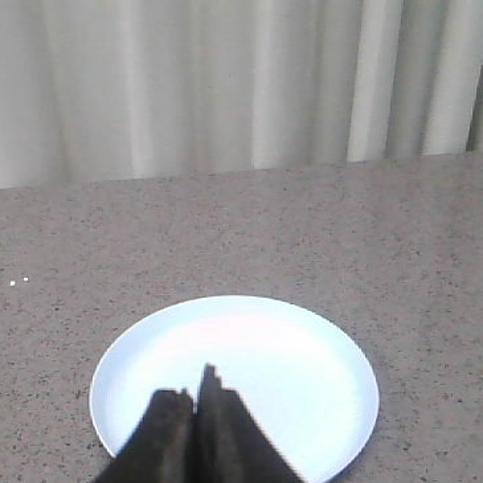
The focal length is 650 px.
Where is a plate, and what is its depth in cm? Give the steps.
Pixel: (305, 380)
Opposite edges: (100, 361), (377, 407)
Size in the image = √((377 - 100)² + (407 - 361)²) = 281 px
True size ≈ 18.6 cm
Depth = focal length × true size / size in the image = 650 × 18.6 / 281 = 43.0 cm
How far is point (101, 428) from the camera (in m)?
0.402
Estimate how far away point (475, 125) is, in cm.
72.1
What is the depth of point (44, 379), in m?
0.468
